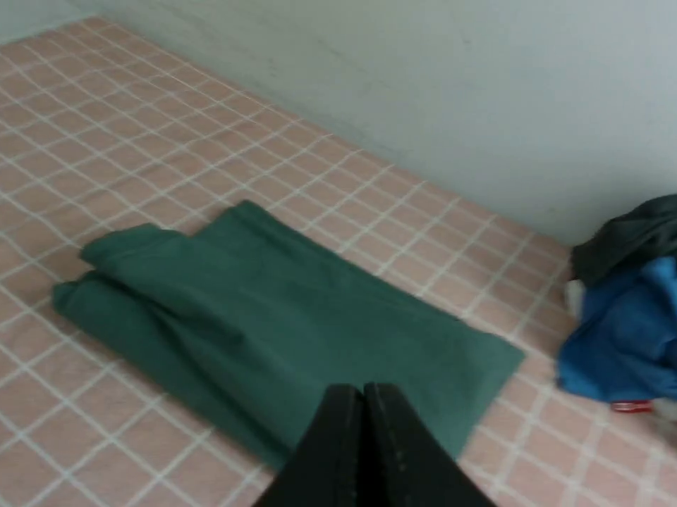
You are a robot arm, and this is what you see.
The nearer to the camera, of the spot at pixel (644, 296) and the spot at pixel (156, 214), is the spot at pixel (644, 296).
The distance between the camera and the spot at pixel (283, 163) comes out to 80.7 cm.
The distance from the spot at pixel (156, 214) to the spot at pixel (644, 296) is 49.3 cm.
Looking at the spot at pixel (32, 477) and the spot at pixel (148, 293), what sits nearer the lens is the spot at pixel (32, 477).
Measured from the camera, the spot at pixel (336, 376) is 51.4 cm away.
